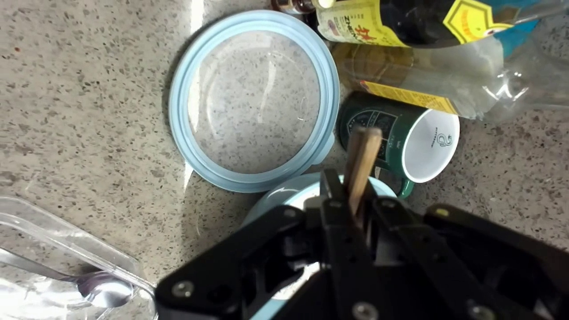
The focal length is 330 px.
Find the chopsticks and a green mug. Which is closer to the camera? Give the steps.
Chopsticks: pixel (362, 160), depth ≈ 13.4 cm
Green mug: pixel (393, 147), depth ≈ 33.3 cm
Compare the depths: 13.4 < 33.3
Closer: chopsticks
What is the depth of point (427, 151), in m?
0.381
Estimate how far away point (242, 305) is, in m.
0.090
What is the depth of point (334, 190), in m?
0.140
